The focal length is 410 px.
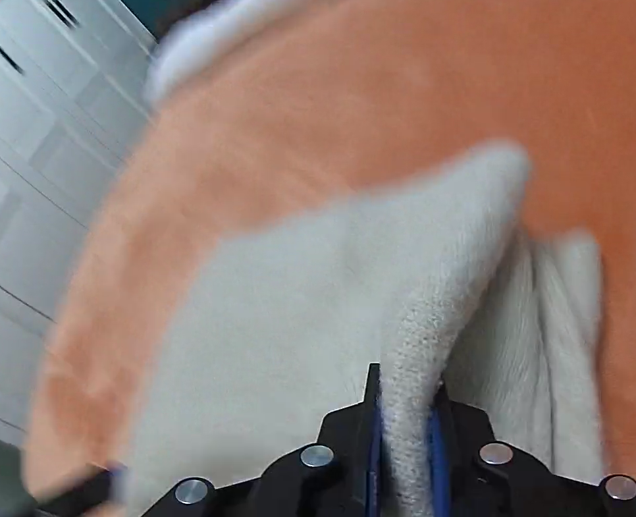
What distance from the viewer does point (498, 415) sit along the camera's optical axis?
0.434 ft

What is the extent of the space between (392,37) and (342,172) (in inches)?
10.29

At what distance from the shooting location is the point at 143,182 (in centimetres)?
73.5

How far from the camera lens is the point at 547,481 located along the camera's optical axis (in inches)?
2.31

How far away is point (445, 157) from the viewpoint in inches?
11.45

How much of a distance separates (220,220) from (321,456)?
38.3 cm

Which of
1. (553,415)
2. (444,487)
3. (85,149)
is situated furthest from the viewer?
(85,149)

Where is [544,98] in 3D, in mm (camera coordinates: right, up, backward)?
(171, 130, -267)

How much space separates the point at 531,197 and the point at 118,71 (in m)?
2.199

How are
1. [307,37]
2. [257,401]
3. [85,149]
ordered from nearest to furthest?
1. [257,401]
2. [307,37]
3. [85,149]

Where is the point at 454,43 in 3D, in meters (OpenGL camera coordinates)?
(0.139, 0.242, -0.390)

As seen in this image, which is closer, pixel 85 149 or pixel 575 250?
pixel 575 250

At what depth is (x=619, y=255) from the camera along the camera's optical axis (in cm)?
17.3

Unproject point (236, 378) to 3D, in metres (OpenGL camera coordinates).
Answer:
(-0.052, -0.071, -0.239)

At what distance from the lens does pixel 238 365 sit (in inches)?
9.62

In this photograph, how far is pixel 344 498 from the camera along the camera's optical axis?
0.070 metres

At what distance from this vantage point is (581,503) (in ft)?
0.181

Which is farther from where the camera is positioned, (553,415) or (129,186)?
(129,186)

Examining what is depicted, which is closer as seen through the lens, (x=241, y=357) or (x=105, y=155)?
(x=241, y=357)

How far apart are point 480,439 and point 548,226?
17.3 centimetres

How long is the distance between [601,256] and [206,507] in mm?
213

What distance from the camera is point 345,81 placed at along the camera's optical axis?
0.469 m

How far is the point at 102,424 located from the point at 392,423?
41.6 cm
